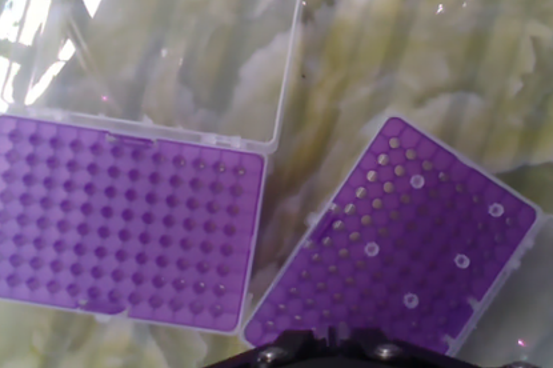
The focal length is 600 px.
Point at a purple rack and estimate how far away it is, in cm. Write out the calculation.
Position in the image: (116, 230)
Opposite edges: (102, 314), (130, 136)
Apparent size = sqrt((130 - 102)**2 + (314 - 136)**2) = 180 px
Real size ~ 7.8 cm
Depth = focal length * real size / apparent size = 600 * 7.8 / 180 = 26.0 cm
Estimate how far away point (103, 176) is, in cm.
26.4
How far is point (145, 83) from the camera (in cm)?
30.8
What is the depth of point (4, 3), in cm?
30.8
